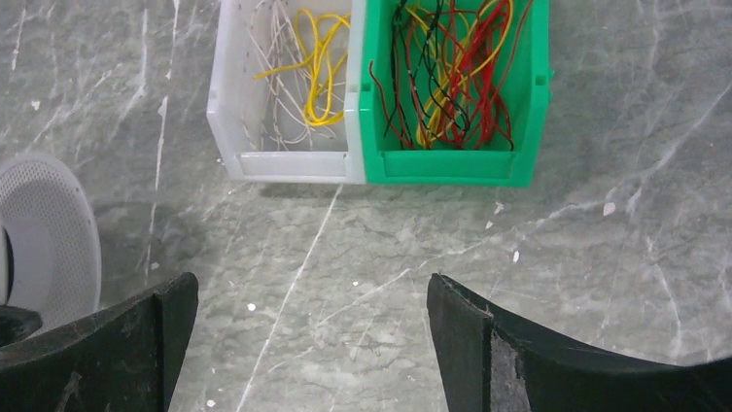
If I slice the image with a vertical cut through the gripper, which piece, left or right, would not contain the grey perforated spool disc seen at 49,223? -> Right
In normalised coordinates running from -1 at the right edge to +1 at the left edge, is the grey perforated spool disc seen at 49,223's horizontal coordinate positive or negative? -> Positive
